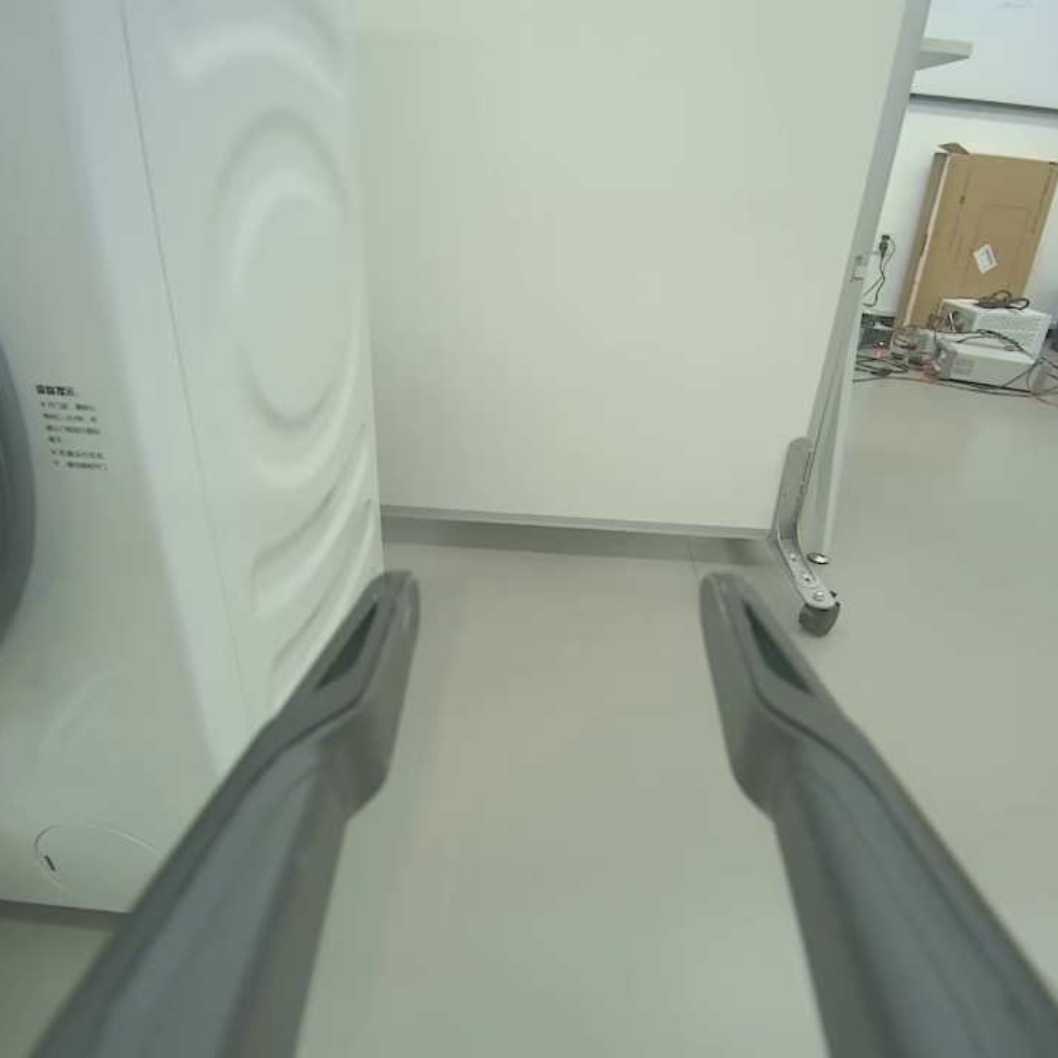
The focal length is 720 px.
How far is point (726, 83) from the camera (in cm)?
82.0
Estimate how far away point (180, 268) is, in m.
0.401
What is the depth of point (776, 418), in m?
1.033
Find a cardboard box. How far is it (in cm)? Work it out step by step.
Pixel: (992, 193)
Opposite edges: (919, 228), (1034, 258)
Size in the image = sqrt((1034 - 919)**2 + (258 - 228)**2) = 119 px
Physical size ~ 46.6 cm
Distance from the camera = focal length * physical size / size in the image = 720 * 46.6 / 119 = 281.9 cm
